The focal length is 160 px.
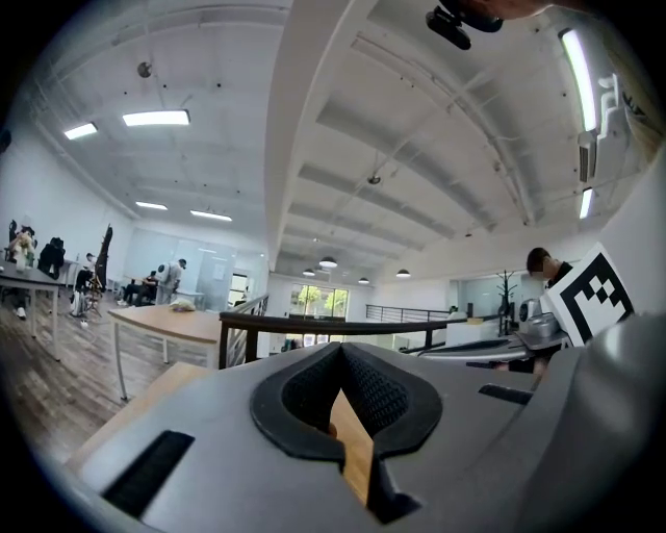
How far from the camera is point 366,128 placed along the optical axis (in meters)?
1.97

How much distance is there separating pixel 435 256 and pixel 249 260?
22.634 feet

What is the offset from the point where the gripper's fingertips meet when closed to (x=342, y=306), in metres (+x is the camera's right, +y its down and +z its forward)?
(0.283, 1.739, 6.551)

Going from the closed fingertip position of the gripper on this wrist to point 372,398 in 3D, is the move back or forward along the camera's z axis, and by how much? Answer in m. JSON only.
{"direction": "back", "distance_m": 0.042}

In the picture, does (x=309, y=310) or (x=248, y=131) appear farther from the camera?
(x=309, y=310)

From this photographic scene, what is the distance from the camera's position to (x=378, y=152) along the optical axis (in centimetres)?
232.8

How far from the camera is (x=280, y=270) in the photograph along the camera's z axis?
626.5 centimetres

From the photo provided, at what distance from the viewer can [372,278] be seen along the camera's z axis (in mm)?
7330

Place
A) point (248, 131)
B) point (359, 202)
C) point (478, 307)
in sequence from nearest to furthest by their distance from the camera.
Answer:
point (248, 131), point (359, 202), point (478, 307)

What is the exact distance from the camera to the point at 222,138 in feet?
6.96

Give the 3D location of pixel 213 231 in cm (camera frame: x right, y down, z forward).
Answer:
(-408.9, -112.5, 443.4)

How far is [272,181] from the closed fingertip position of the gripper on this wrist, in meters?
1.62

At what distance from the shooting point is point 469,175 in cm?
232.8

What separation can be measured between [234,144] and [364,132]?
2.45 meters

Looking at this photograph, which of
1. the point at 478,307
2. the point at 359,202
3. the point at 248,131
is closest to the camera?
the point at 248,131

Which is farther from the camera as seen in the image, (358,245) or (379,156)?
(358,245)

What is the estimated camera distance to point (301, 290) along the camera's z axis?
6370 millimetres

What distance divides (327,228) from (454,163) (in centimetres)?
408.2

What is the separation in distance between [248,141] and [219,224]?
132.46 inches

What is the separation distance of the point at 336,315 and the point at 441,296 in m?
4.29

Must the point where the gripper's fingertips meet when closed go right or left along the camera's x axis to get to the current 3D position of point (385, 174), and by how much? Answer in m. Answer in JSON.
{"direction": "right", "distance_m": 0.999}

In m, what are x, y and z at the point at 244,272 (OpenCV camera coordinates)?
(-3.164, 0.242, 4.955)

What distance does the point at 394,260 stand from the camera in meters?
6.77

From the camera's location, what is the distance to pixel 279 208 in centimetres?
183.8

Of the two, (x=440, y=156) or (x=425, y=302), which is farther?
(x=425, y=302)

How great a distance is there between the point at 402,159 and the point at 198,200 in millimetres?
5802

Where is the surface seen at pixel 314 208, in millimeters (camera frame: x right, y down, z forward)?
(-648, -1718, 4594)
